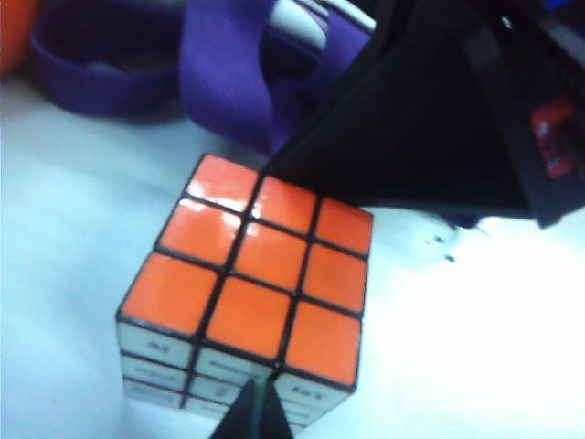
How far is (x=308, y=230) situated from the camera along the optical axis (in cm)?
11.3

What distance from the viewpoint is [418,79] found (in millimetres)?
93

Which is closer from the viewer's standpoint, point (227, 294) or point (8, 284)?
point (227, 294)

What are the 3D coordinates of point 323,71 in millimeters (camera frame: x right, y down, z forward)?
(10, -64, 178)

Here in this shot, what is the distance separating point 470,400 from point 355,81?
13.4 cm

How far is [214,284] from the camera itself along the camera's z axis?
97 mm

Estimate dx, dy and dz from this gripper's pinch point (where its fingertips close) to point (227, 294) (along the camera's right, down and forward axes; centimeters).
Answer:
(-0.8, -2.1, 0.2)

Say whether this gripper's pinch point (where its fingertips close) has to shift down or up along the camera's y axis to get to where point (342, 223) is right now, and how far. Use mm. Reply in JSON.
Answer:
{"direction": "up", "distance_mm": 37}

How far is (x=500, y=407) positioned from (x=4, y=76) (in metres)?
0.261

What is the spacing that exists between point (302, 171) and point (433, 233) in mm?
117

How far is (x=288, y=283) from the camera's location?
103 millimetres

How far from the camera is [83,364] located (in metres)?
0.133

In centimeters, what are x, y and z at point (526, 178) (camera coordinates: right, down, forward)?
(5.0, -0.9, 9.2)

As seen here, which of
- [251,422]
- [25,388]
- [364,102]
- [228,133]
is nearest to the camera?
[251,422]

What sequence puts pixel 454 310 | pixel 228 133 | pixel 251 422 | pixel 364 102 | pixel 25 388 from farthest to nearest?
pixel 454 310, pixel 228 133, pixel 25 388, pixel 364 102, pixel 251 422

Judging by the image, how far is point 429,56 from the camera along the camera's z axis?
3.50 inches

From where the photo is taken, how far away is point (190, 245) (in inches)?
3.98

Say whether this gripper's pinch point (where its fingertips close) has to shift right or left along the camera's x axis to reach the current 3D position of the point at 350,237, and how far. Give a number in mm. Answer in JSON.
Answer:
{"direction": "right", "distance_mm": 23}

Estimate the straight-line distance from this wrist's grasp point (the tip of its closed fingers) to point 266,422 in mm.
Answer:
14

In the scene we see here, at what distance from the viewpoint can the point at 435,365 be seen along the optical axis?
0.559 ft

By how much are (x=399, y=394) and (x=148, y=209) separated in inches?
4.88

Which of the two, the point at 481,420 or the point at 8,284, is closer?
the point at 8,284

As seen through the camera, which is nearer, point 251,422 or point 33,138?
point 251,422

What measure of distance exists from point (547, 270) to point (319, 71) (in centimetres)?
16.1

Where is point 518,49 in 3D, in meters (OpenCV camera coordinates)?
(0.039, -0.031, 0.075)

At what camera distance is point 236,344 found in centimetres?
9.1

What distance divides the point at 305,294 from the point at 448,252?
5.14 inches
